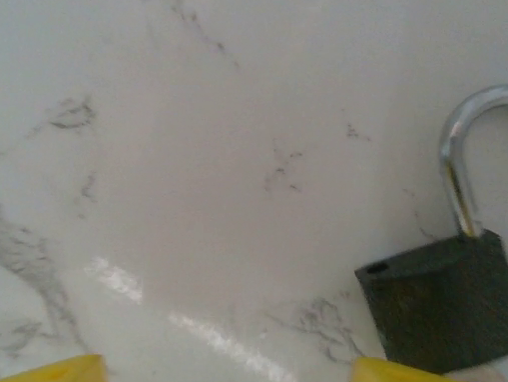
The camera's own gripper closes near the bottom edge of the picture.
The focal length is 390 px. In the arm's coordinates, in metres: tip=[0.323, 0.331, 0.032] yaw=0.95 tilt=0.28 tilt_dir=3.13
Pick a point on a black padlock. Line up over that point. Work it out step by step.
Black padlock: at (443, 301)
Going straight down, the gripper lands at: (239, 336)
Error right in the picture ≈ 0.048 m
Error up in the picture ≈ 0.019 m
Picture right, in the arm's axes = (cos(yaw), sin(yaw)) = (cos(0.95), sin(0.95)) = (0.582, 0.813)
Picture up, in the arm's axes = (-sin(yaw), cos(yaw)) = (-0.813, 0.582)
Move = error right × picture right + error up × picture up = 0.048 × (0.582, 0.813) + 0.019 × (-0.813, 0.582) = (0.012, 0.050) m
Target = tip + move = (0.323, 0.331) + (0.012, 0.050) = (0.335, 0.381) m
Length of the move = √(0.012² + 0.050²) = 0.051 m
Lined up before moving (within 0.02 m)? 0.051 ≥ 0.02, so no
